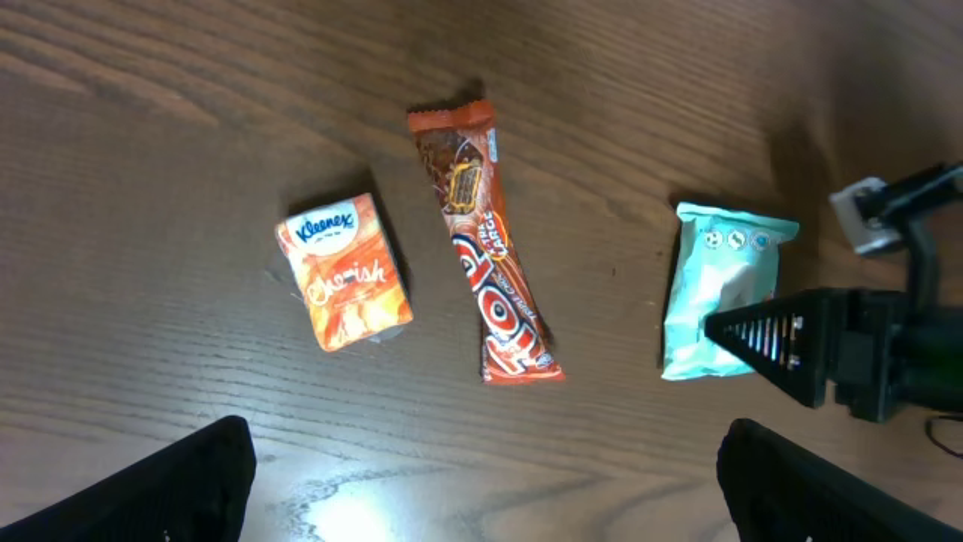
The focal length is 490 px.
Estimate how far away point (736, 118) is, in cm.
35.6
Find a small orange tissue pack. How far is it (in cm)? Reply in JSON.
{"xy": [345, 271], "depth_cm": 25.7}
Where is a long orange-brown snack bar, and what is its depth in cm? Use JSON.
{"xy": [489, 247], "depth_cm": 28.8}
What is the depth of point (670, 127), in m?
0.342
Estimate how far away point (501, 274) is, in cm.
29.3
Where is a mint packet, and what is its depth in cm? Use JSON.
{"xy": [719, 294], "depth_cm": 33.6}
